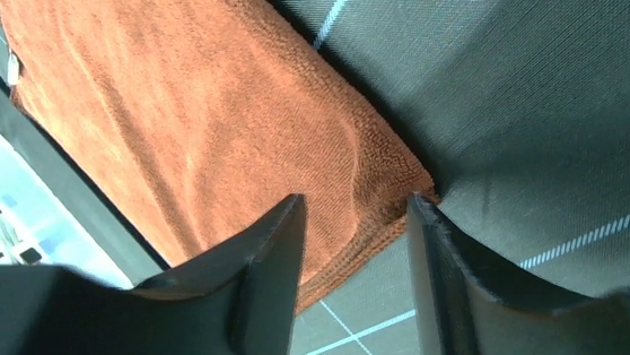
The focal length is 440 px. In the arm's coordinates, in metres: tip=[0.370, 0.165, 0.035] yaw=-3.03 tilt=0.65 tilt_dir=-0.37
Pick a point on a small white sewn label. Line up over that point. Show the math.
Small white sewn label: pixel (14, 63)
Where the gripper would land: (377, 182)
Offset right in the picture ≈ -0.336 m
Offset up in the picture ≈ -0.037 m (measured in the arm's xy plane; from this camera angle, the point appears above the landing spot)
Picture right, in the arm's axes = (cos(yaw), sin(yaw)) = (cos(-3.03), sin(-3.03)) = (-0.994, -0.111)
Picture up, in the arm's axes = (-sin(yaw), cos(yaw)) = (0.111, -0.994)
Move = offset right * picture right + offset up * picture up = -0.336 * (-0.994, -0.111) + (-0.037) * (0.111, -0.994) = (0.330, 0.074) m
Target = tip + move = (0.370, 0.165) + (0.330, 0.074) = (0.700, 0.239) m
Distance to move = sqrt(0.330^2 + 0.074^2) = 0.338 m
Lined up already (within 0.02 m)? 0.338 >= 0.02, so no
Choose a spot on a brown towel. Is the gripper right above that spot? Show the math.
Brown towel: pixel (164, 75)
Where the gripper would land: (377, 182)
Offset right in the picture ≈ -0.127 m
Offset up in the picture ≈ 0.007 m
Picture right, in the arm's axes = (cos(yaw), sin(yaw)) = (cos(-3.03), sin(-3.03)) = (-0.994, -0.111)
Picture up, in the arm's axes = (-sin(yaw), cos(yaw)) = (0.111, -0.994)
Move = offset right * picture right + offset up * picture up = -0.127 * (-0.994, -0.111) + 0.007 * (0.111, -0.994) = (0.127, 0.007) m
Target = tip + move = (0.370, 0.165) + (0.127, 0.007) = (0.497, 0.172) m
Distance to move = sqrt(0.127^2 + 0.007^2) = 0.127 m
Lined up (within 0.02 m)? 0.127 >= 0.02, so no
